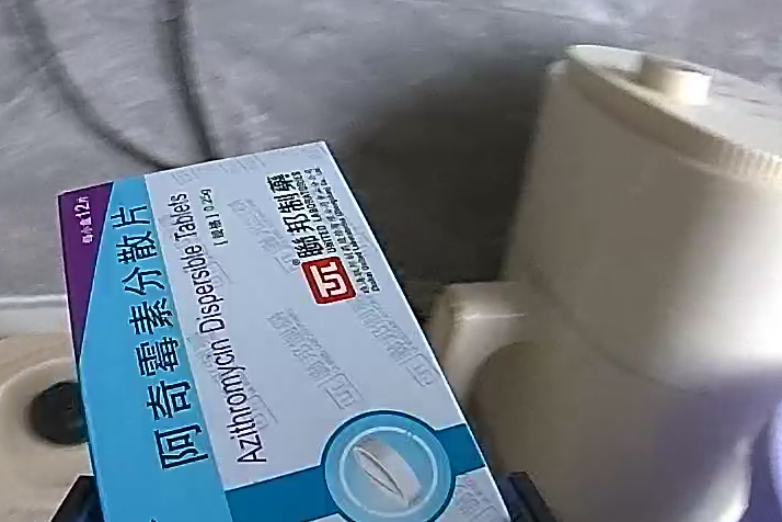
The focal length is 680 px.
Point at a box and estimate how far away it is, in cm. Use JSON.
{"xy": [297, 489], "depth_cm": 10.1}
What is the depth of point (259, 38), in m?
0.386
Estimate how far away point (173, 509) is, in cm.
9.8
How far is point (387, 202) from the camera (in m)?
0.465
